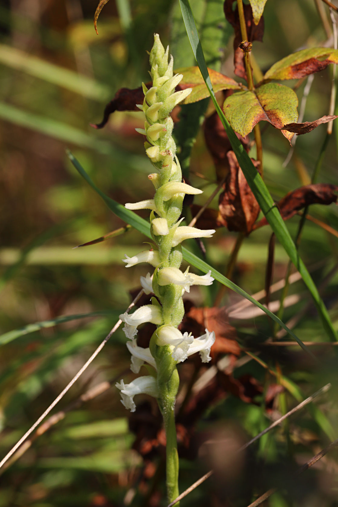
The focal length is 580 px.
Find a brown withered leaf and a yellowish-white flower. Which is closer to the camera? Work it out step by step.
Brown withered leaf: at (237, 199), depth ≈ 18.8 cm
Yellowish-white flower: at (190, 234), depth ≈ 14.8 cm
Comparison: 14.8 < 18.8
Closer: yellowish-white flower
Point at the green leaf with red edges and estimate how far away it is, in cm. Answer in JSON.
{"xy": [262, 108], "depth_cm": 16.4}
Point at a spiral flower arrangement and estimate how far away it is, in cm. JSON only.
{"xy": [162, 260], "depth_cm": 15.1}
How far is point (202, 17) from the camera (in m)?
0.21
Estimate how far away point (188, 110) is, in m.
0.20
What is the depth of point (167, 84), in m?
0.15
